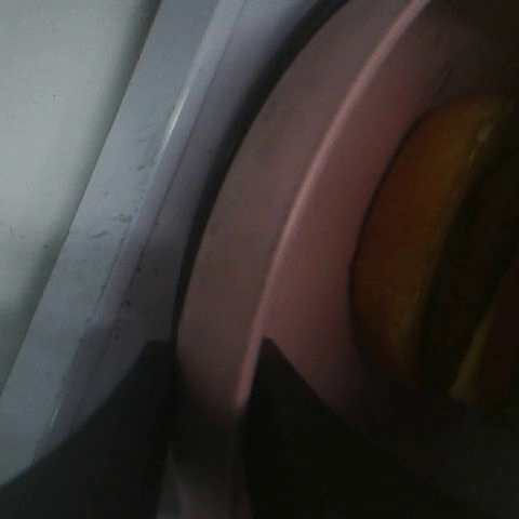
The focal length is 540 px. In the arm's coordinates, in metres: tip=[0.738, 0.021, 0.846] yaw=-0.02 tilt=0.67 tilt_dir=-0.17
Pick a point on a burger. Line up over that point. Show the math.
Burger: at (451, 292)
Where the gripper would land: (42, 239)
Gap right in the picture ≈ 0.072 m
Gap up in the picture ≈ 0.003 m
Picture right, in the arm's axes = (cos(yaw), sin(yaw)) = (cos(-0.02), sin(-0.02)) = (1.000, -0.020)
Picture up, in the arm's axes = (-sin(yaw), cos(yaw)) = (0.020, 1.000)
Move = gap right × picture right + gap up × picture up = 0.072 × (1.000, -0.020) + 0.003 × (0.020, 1.000) = (0.072, 0.002) m
Target = tip + move = (0.738, 0.021) + (0.072, 0.002) = (0.810, 0.023) m
Distance to move = √(0.072² + 0.002²) = 0.072 m
Lined up already (within 0.02 m)? 0.072 ≥ 0.02, so no
